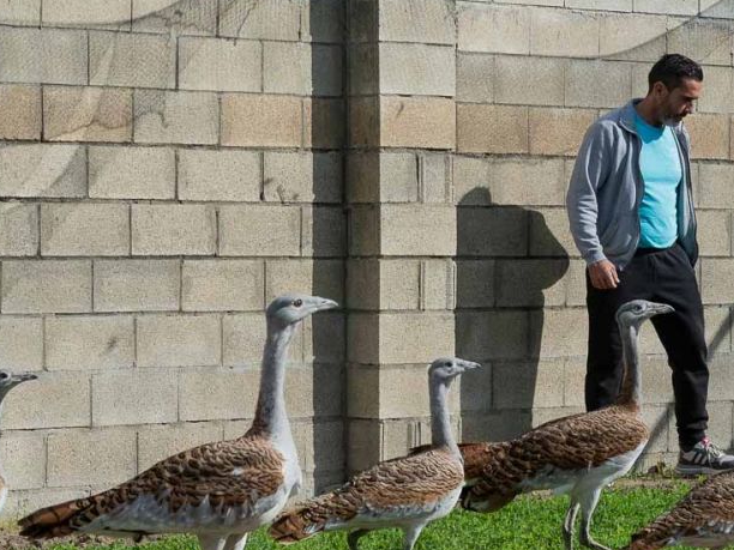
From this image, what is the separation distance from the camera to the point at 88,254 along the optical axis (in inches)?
410

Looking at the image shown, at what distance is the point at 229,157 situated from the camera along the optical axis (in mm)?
10870

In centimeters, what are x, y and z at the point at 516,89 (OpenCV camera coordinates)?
(96, -120, 1187)

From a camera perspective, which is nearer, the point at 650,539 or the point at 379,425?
the point at 650,539

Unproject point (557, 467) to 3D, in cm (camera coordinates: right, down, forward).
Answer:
(87, 89, 846)

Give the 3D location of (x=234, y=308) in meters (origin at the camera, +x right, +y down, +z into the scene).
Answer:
(-0.78, 0.20, 10.90)

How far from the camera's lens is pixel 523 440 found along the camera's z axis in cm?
861

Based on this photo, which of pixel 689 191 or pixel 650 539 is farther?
pixel 689 191

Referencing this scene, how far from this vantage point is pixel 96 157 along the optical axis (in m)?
10.4

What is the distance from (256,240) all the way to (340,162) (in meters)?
0.78

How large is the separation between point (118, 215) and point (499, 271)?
2.64 metres

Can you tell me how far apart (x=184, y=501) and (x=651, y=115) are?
529 centimetres

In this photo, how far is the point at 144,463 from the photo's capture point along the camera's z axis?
34.8ft

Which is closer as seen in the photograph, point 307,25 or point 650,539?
point 650,539

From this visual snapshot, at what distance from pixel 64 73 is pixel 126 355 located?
164 centimetres

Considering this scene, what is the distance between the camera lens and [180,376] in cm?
1074

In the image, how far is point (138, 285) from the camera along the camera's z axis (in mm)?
10600

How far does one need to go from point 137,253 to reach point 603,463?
336 centimetres

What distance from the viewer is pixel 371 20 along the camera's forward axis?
11.1 m

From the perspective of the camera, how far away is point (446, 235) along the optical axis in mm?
11335

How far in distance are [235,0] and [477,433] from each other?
3.10 m
